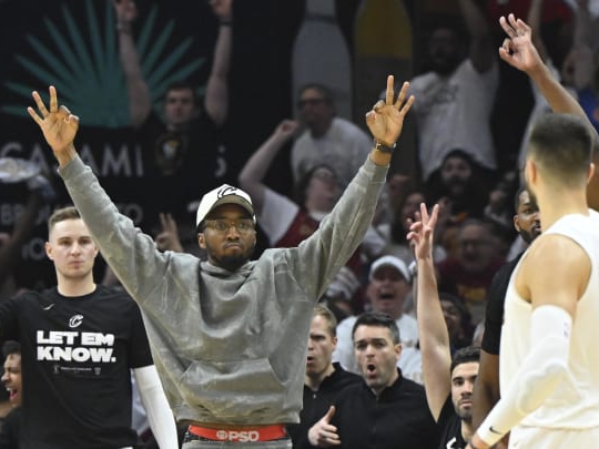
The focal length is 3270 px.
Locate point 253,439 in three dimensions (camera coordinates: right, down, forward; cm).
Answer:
(-17, 79, 1202)

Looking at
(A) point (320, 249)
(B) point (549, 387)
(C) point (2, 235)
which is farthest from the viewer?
(C) point (2, 235)

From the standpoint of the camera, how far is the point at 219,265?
12320 millimetres

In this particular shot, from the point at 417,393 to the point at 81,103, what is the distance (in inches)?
335

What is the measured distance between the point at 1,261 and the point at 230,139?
7.33 feet

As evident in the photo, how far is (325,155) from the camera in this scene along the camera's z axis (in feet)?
78.4

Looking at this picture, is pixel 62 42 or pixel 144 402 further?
pixel 62 42

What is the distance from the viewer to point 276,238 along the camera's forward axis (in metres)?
23.1

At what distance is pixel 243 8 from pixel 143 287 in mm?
12407

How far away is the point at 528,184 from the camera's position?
32.0ft

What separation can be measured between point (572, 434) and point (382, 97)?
51.1 ft

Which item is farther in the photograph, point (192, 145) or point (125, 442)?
point (192, 145)

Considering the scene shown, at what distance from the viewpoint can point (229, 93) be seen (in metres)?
24.4

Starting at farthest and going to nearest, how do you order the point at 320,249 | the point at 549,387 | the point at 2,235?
1. the point at 2,235
2. the point at 320,249
3. the point at 549,387

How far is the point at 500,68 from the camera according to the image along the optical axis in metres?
24.6

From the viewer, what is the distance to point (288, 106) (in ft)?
80.8

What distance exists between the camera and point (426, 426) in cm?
1586

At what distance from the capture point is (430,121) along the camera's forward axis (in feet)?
79.8

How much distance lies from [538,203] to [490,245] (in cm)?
1237

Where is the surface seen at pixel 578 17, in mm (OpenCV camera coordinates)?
(1987, -1477, 23283)

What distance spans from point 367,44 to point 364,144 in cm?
155

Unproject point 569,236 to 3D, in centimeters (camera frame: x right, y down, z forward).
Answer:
(76, 3, 925)

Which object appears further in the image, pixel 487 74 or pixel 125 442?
pixel 487 74
